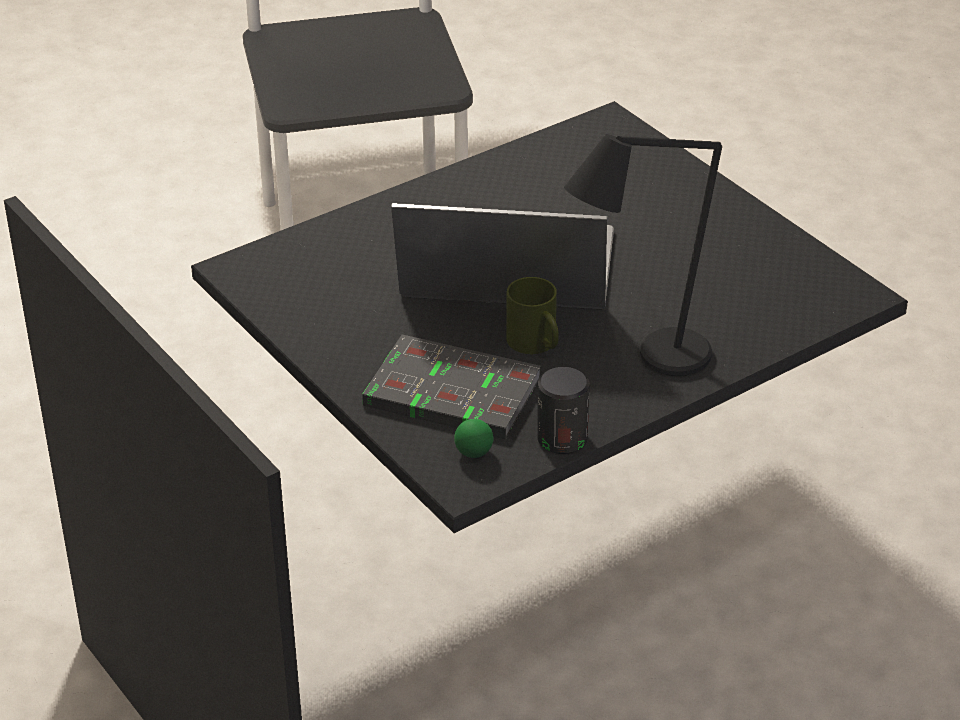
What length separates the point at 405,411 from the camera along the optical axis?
121.82 inches

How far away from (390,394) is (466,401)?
115 mm

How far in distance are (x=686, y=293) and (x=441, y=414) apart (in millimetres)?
418

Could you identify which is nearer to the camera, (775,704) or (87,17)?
(775,704)

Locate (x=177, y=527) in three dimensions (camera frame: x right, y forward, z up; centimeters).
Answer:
(-44.0, 301.9, -24.3)

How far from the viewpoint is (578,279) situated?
3.252m

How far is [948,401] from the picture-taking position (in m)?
4.235

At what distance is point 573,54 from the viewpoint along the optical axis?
210.64 inches

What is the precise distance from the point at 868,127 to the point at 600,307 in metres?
1.978

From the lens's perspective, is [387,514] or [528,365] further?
[387,514]

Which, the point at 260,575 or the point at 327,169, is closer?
the point at 260,575

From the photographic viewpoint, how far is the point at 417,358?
3172 mm

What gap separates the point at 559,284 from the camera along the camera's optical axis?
3266 millimetres

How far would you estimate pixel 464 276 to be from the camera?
3.277 metres

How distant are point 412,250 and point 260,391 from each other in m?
1.116

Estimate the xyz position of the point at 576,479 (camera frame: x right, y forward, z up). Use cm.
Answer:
(18.8, 405.5, -23.3)

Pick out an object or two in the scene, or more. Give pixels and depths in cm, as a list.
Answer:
- can (563,410): 297.2 cm
- mug (531,315): 316.8 cm

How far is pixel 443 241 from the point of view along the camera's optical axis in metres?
3.218
